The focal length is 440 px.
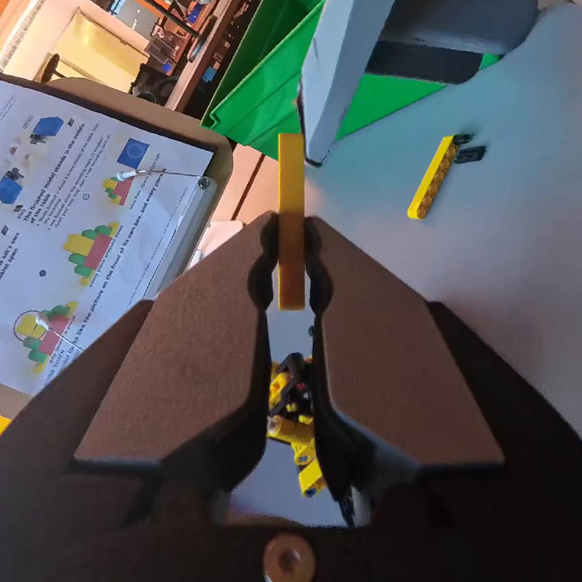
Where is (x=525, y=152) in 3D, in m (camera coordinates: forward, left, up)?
(0.209, -0.117, 0.070)

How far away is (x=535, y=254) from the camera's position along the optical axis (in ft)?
0.602

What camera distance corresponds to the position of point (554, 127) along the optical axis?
7.88 inches

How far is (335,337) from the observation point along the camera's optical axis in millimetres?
86

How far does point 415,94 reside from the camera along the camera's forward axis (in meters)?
0.299

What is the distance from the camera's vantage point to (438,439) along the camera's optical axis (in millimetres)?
69

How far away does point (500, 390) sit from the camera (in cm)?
7.6

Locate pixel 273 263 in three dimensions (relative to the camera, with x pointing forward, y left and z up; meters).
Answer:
(0.123, 0.004, 0.009)

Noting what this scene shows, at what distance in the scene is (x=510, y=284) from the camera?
0.618 ft

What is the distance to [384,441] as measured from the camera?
68 millimetres

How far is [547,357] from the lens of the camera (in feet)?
0.536
